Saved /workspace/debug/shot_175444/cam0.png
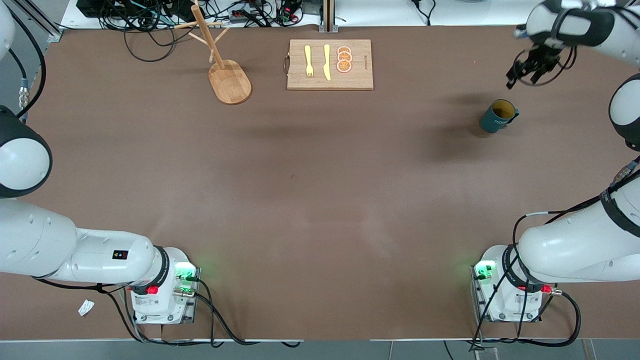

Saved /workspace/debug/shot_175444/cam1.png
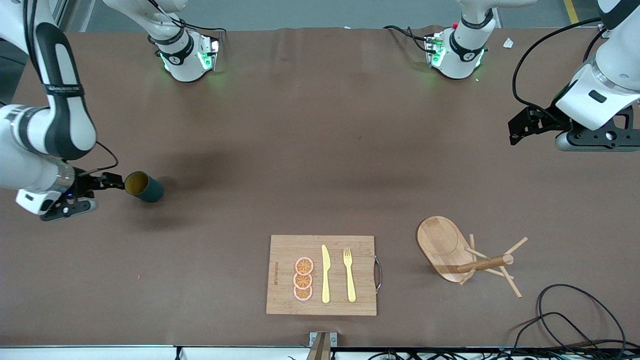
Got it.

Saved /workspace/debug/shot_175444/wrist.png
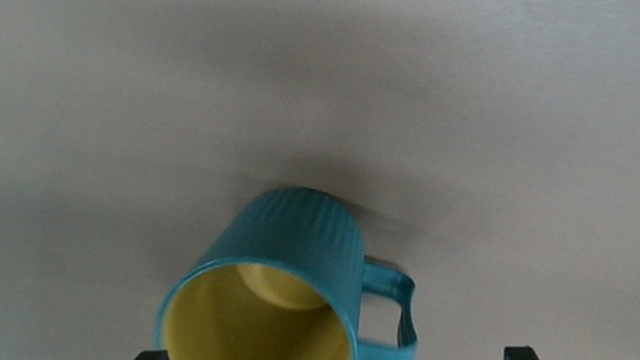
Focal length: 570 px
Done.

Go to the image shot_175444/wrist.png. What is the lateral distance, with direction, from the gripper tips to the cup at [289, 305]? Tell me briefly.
3.7 centimetres to the left, more or less.

